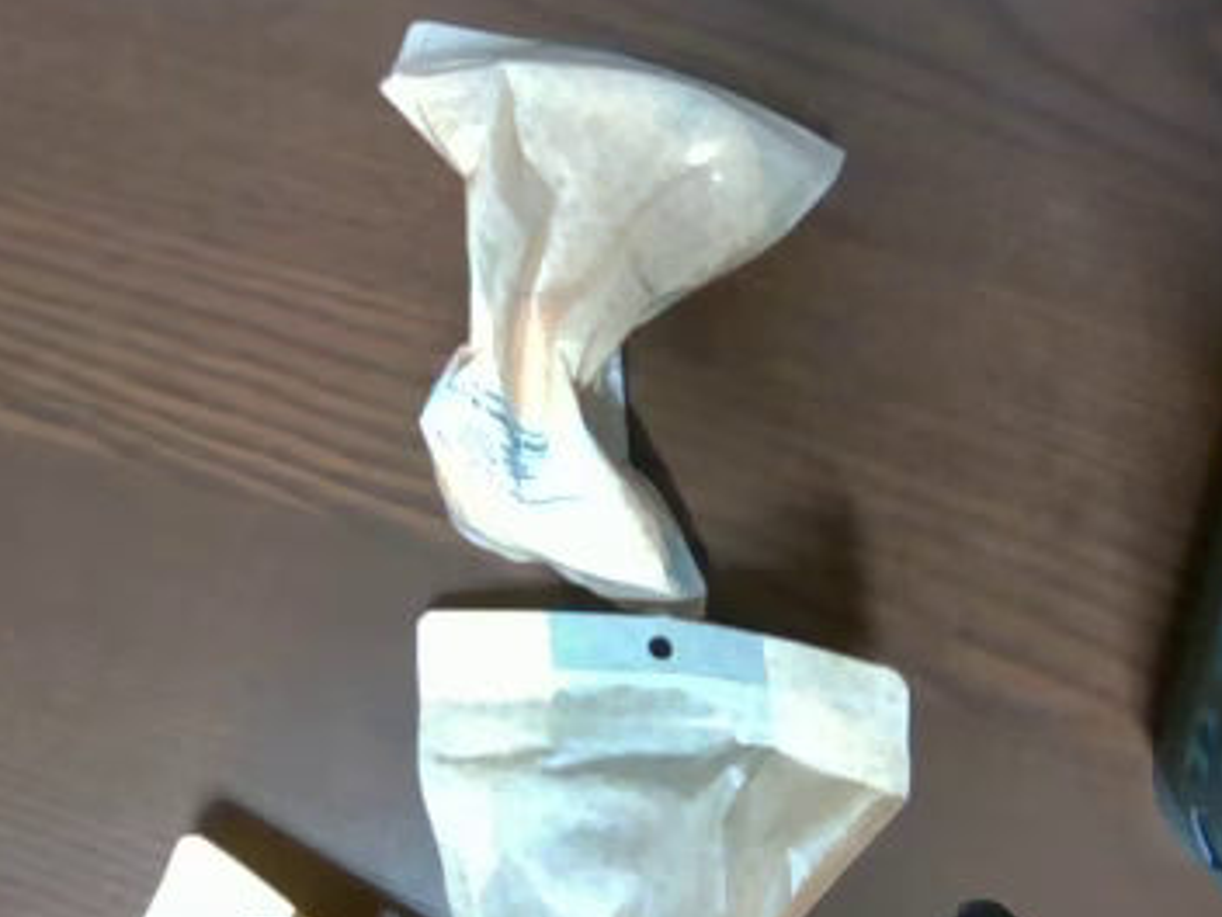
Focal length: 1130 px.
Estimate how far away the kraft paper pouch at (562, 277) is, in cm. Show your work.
Physical size ≈ 15.7 cm
Edges: (478, 544), (631, 61)
Apparent size = √((631 − 478)² + (544 − 61)²) = 507 px
Distance = focal length × physical size / apparent size = 1130 × 15.7 / 507 = 35.0 cm
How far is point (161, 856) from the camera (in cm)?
37.3
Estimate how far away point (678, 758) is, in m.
0.34
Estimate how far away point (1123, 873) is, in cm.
36.7
